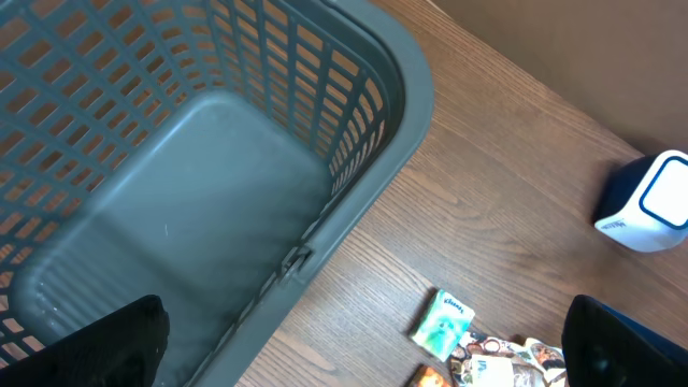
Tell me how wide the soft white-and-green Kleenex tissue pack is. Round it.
Approximately 5 cm
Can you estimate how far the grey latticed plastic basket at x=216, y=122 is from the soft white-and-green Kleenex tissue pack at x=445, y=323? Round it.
Approximately 40 cm
